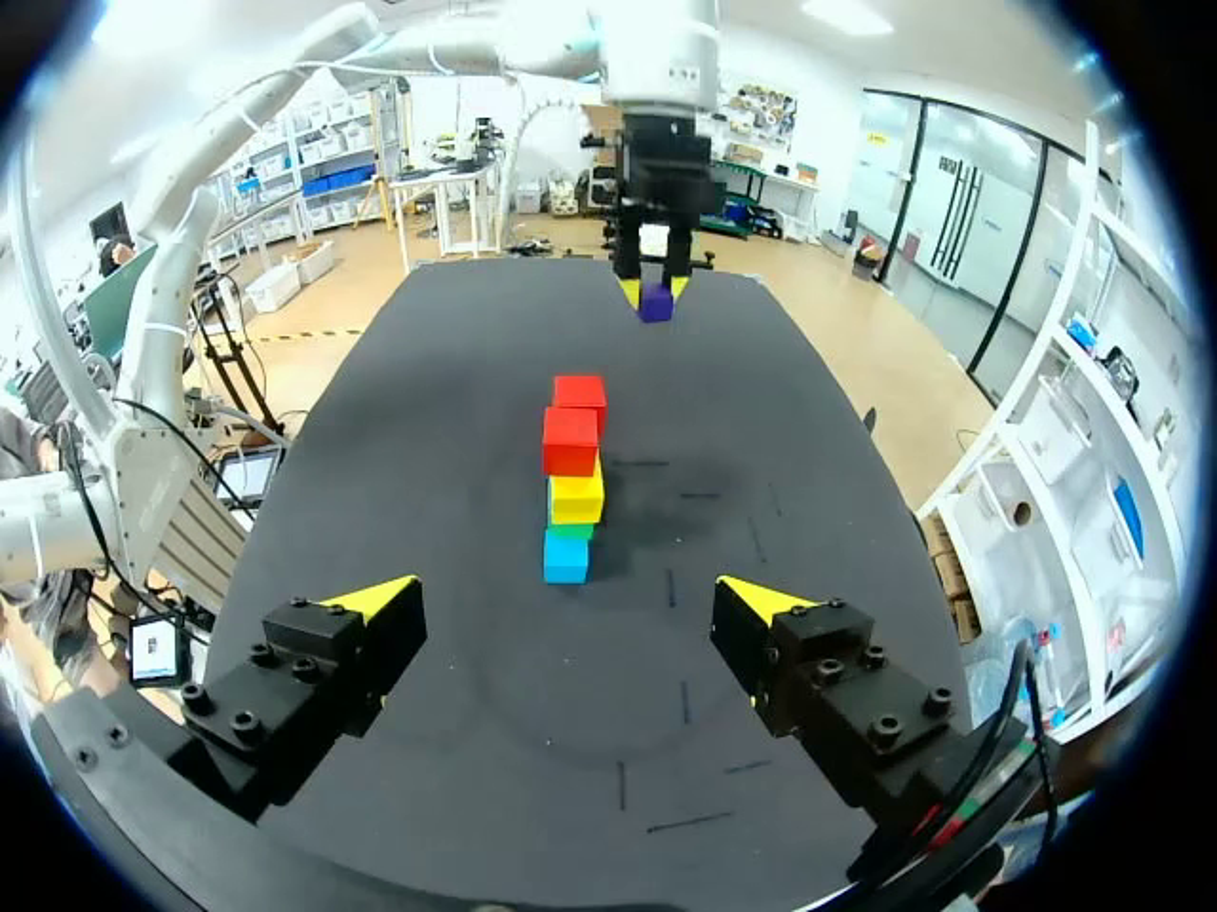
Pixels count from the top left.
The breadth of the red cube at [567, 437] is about 3.1 cm.
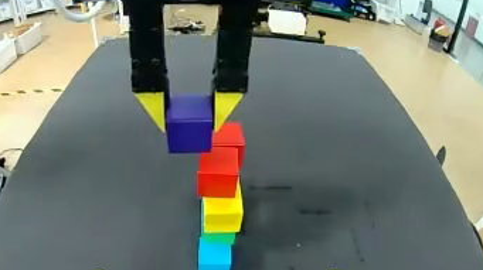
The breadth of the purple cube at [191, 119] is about 3.0 cm.
